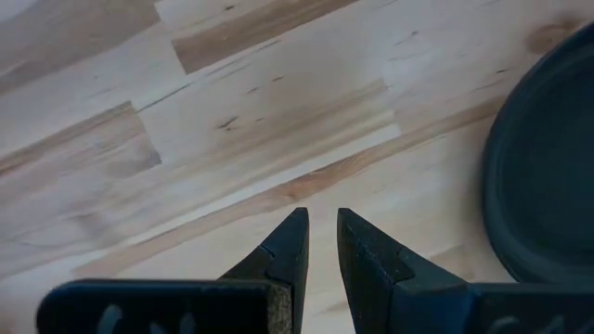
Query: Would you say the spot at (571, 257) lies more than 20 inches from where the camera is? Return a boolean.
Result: false
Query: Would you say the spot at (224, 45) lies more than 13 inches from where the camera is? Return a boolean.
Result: false
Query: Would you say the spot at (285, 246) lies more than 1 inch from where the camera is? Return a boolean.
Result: true
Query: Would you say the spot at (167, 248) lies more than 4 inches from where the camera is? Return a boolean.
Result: true
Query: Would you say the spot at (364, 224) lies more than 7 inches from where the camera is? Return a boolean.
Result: false
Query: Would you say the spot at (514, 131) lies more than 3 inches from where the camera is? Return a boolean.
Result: true
